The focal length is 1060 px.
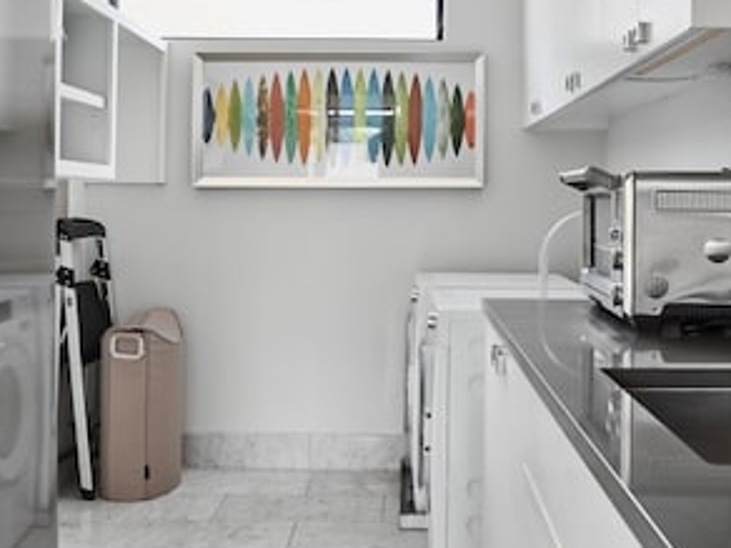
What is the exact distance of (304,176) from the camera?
450 centimetres

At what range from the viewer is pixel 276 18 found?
4.58 metres

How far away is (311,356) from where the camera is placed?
455 cm

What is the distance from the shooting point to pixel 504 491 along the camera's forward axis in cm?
226

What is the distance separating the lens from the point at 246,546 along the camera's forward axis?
359 centimetres

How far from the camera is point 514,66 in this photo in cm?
446

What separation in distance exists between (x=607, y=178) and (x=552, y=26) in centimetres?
118

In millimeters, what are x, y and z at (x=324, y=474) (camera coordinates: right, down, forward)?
(-169, 833, 4490)

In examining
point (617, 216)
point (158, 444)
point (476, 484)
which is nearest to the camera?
point (617, 216)

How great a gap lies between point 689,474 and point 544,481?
655mm

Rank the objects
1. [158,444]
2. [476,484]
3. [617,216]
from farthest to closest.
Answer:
1. [158,444]
2. [476,484]
3. [617,216]

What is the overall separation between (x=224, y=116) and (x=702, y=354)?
3.05 metres

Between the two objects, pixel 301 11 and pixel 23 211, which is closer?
pixel 23 211

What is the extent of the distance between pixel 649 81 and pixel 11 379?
5.75 feet

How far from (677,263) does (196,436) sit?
291cm

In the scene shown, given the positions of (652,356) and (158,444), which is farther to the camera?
(158,444)

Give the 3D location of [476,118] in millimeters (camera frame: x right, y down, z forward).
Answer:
(472, -657, 4442)

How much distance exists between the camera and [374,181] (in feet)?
14.6

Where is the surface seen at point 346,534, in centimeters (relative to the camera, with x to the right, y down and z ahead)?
(-6, 90, 372)

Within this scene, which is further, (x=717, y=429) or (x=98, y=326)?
(x=98, y=326)

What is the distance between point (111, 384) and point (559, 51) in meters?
2.08

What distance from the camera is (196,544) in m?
3.62

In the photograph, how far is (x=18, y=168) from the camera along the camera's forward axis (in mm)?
1648
